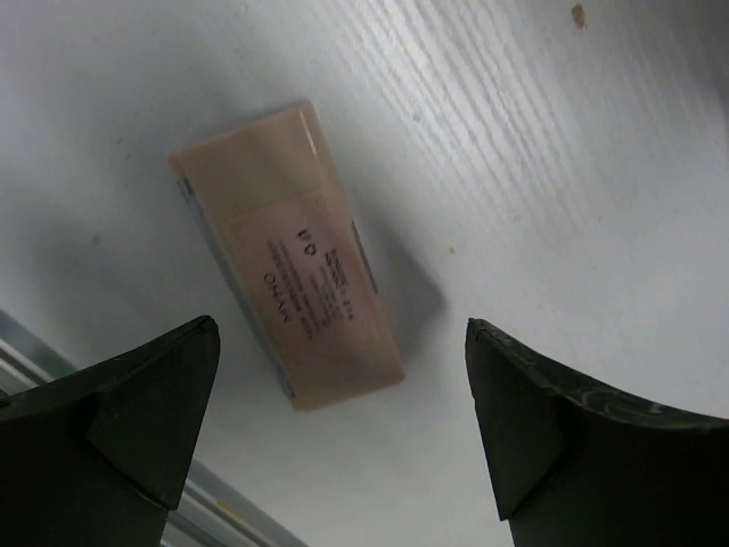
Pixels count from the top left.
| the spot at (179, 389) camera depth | 118 millimeters |
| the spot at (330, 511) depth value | 210 millimeters |
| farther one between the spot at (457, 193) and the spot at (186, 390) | The spot at (457, 193) |
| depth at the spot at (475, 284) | 164 millimeters |
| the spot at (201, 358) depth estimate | 133 millimeters |
